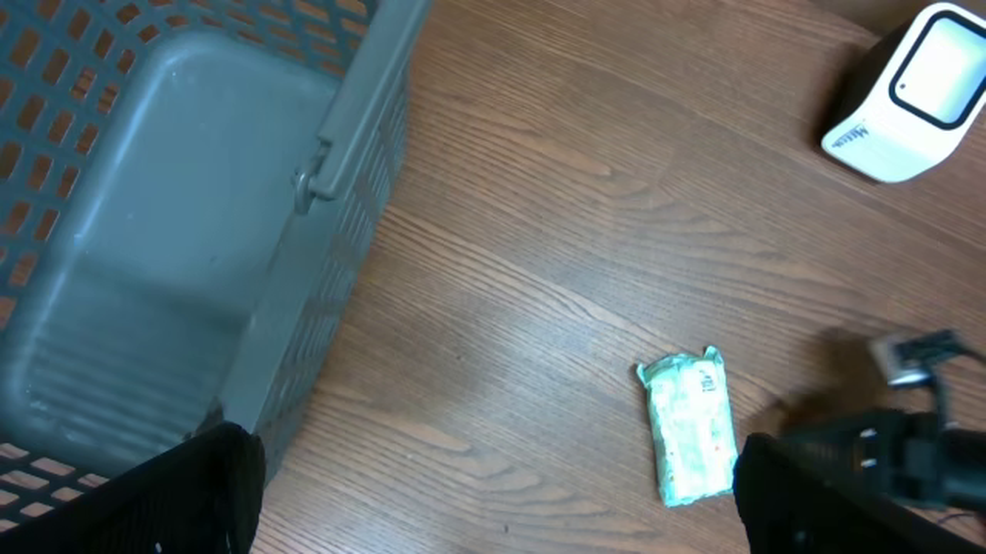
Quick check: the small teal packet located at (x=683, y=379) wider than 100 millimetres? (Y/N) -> N
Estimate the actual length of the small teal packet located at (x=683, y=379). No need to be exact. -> 123 millimetres
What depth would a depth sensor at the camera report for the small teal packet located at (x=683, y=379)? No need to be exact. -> 428 millimetres
